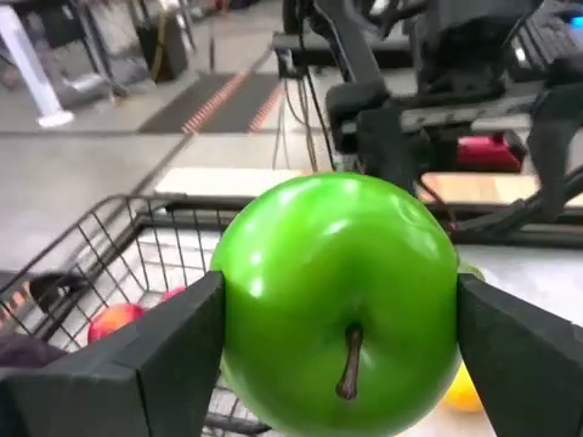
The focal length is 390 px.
What distance separates point (x=184, y=147) from the camera? I need it in meters. Answer in a sentence. -> Measured from the camera, point (x=184, y=147) is 2.63 metres away.
camera to point (x=49, y=236) distance pls
I need it in meters. Answer in a sentence. -> Seen from the camera, point (x=49, y=236) lies at a depth of 2.07 metres.
Depth reading at point (x=321, y=219)? I need it in meters. Answer in a sentence. -> The distance between the camera and point (x=321, y=219) comes out to 0.09 metres.
Depth ordering question: point (x=4, y=21) in front of point (x=157, y=32) relative to the camera? -> Yep
Tell me the distance from the camera to point (x=569, y=88). I need it in meters. Answer in a sentence. -> Point (x=569, y=88) has a depth from the camera of 0.22 metres.
How far away does point (x=377, y=398) sit from the point where this was shot? I need it in meters. Answer in a sentence. -> Point (x=377, y=398) lies at roughly 0.09 metres from the camera.
Please estimate how far point (x=377, y=398) lies from point (x=157, y=32). I need it in meters. Answer in a sentence. -> The actual distance between point (x=377, y=398) and point (x=157, y=32) is close to 3.87 metres.
